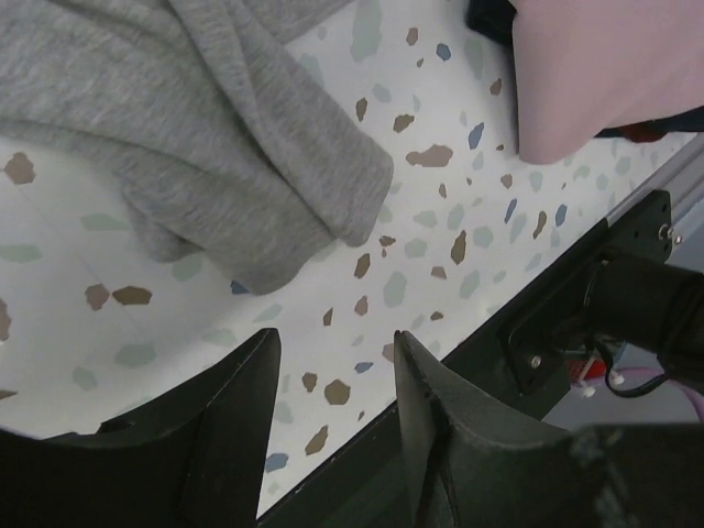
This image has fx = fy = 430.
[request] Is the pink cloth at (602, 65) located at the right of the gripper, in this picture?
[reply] yes
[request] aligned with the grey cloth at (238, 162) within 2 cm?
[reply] no
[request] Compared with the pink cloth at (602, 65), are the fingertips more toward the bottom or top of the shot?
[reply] bottom
